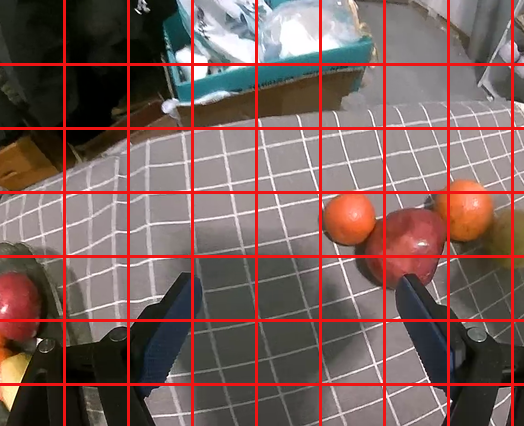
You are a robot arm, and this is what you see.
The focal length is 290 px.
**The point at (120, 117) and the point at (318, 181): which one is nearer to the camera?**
It looks like the point at (318, 181) is nearer.

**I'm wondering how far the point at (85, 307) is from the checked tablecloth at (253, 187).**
Straight line: 20.4 centimeters.

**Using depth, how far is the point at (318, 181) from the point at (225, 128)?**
Around 11.0 centimeters.

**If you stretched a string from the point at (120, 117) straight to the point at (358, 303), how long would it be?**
About 76.8 centimeters, straight-line.

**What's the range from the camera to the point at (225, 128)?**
Somewhere near 28.5 centimeters.

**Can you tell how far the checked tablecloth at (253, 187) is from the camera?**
Around 27.2 centimeters.

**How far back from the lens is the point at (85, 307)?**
I'd say 22.0 centimeters.

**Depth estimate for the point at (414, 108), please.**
About 29.1 centimeters.

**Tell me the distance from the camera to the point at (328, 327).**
About 21.8 centimeters from the camera.

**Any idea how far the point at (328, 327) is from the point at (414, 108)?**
26.9 centimeters

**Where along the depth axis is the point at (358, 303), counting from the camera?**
About 22.6 centimeters from the camera.

